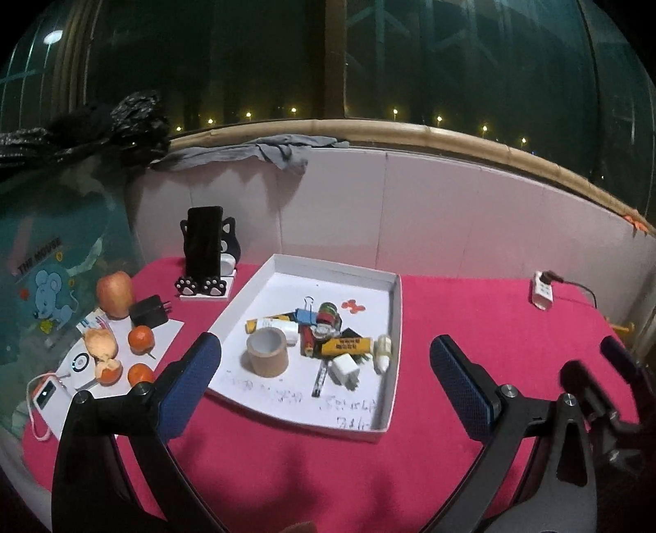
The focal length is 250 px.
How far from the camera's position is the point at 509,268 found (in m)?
0.49

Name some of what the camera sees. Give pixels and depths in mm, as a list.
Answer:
- pen [320, 379]: 306 mm
- blue binder clip [306, 316]: 363 mm
- green-red can [328, 314]: 377 mm

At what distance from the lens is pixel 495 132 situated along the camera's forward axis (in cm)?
52.3

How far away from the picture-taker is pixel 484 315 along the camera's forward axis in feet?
1.33

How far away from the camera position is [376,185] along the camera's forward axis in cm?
43.7

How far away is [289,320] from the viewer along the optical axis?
38.2 cm

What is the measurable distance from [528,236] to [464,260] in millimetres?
190

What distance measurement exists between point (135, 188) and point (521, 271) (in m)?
0.96

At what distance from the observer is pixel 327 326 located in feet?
1.15

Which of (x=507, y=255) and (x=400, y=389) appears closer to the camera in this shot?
(x=400, y=389)

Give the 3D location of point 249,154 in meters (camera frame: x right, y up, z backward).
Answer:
(-0.135, 0.206, -0.410)

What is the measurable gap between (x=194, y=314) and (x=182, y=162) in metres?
0.30

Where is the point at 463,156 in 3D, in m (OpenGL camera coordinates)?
(0.284, 0.228, -0.425)

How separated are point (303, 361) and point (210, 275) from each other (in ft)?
0.77

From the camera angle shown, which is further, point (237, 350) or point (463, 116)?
point (463, 116)

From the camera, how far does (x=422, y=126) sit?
0.40m

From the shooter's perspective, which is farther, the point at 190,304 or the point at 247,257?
the point at 247,257

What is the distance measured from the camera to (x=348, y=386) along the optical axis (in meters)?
0.30
